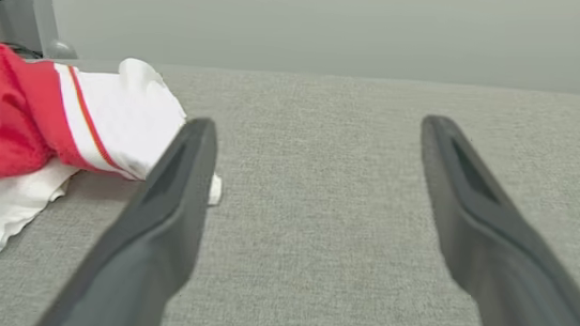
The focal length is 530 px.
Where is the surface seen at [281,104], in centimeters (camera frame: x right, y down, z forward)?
(-0.7, -4.7, 41.0)

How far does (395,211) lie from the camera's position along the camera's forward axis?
1.020 feet

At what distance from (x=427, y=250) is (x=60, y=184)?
210 millimetres

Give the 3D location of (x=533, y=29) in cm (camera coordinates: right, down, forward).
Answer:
(30.8, -16.9, 63.9)

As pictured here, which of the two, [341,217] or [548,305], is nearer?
[548,305]

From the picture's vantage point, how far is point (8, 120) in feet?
0.957

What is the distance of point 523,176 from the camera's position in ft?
1.129

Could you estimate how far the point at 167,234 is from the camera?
7.9 centimetres

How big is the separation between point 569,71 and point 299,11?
1.198ft

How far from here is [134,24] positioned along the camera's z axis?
2.331 feet

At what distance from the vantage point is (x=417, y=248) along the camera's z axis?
289 mm

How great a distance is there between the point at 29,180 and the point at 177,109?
0.321ft

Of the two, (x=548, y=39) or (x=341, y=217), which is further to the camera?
(x=548, y=39)

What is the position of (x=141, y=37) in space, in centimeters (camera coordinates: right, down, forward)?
(-21.0, -17.7, 72.3)

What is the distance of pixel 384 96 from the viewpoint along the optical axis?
432 millimetres

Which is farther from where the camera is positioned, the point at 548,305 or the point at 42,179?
the point at 42,179

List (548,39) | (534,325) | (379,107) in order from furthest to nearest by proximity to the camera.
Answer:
1. (548,39)
2. (379,107)
3. (534,325)

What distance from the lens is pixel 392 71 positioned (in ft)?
2.308

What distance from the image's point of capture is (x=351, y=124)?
38.8cm

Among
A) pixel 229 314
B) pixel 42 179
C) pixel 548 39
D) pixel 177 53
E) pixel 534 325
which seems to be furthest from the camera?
pixel 177 53

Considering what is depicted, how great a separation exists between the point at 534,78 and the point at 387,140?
0.415 metres

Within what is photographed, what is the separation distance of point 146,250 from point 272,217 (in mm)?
230

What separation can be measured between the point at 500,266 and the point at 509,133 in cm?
34.7
